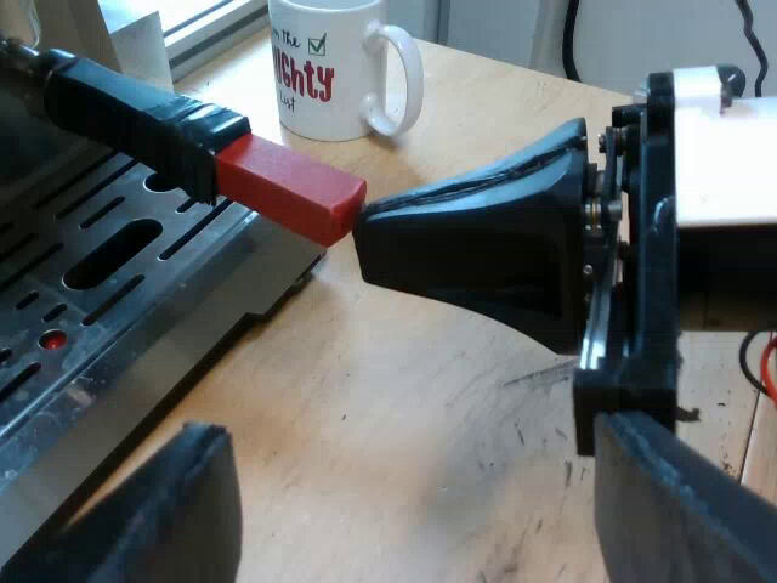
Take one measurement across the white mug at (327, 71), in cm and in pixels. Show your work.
True size ≈ 10.7 cm
Endpoints: (274, 71), (423, 71)
Apparent size = 423 − 274 = 149 px
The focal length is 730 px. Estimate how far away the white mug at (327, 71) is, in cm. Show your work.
Distance = focal length × true size ÷ apparent size = 730 × 10.7 ÷ 149 = 52.4 cm
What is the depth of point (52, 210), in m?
0.37
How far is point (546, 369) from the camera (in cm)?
38.6
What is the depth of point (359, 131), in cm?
53.4
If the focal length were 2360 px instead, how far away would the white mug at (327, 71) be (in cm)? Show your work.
Distance = focal length × true size ÷ apparent size = 2360 × 10.7 ÷ 149 = 169.5 cm
